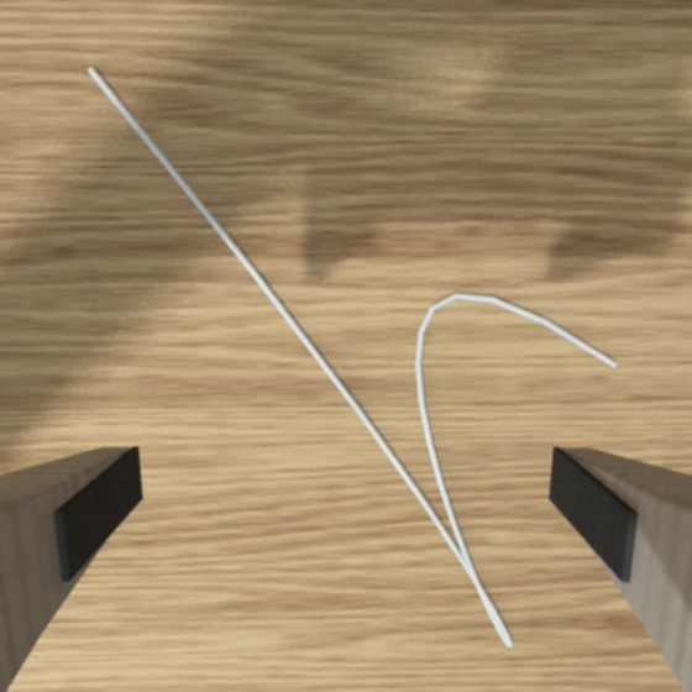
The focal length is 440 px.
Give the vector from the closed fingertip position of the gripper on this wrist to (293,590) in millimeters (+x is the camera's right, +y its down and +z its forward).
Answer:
(-28, 102, 134)

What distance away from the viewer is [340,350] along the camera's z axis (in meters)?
0.218

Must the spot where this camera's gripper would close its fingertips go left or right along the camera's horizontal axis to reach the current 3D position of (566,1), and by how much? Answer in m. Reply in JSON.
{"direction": "right", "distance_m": 0.096}

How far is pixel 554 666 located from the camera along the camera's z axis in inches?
9.98

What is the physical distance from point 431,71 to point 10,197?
19.8cm

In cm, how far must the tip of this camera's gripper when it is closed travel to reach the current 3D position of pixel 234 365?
12.5

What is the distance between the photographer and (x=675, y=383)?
0.225 m

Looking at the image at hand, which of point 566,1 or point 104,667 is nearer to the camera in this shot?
point 566,1

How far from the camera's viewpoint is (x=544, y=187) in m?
0.206

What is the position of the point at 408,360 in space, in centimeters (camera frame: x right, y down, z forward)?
(3.1, 0.7, 21.9)

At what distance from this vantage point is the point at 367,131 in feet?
0.656

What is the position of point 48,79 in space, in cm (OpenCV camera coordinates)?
(-12.9, -11.6, 19.3)

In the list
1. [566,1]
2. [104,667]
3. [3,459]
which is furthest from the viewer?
[104,667]

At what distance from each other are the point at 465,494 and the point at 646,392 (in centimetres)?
10.6

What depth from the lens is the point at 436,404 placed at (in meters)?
0.224

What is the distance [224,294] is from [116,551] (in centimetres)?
14.9

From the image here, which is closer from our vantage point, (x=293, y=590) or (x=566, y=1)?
(x=566, y=1)

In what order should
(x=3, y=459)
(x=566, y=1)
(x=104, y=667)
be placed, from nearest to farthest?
(x=566, y=1)
(x=3, y=459)
(x=104, y=667)

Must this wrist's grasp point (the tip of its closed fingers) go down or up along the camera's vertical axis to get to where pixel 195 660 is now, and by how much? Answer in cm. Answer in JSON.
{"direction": "down", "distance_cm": 14.4}

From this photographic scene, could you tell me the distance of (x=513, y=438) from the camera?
22.8 cm

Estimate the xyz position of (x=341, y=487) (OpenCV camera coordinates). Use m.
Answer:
(-0.002, 0.073, 0.231)

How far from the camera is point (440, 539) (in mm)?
237

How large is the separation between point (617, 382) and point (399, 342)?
0.112m

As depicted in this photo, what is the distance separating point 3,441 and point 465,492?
9.28 inches

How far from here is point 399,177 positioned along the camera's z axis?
20.4 cm

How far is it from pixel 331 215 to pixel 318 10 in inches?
3.35

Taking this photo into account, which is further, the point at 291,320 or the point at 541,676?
the point at 541,676
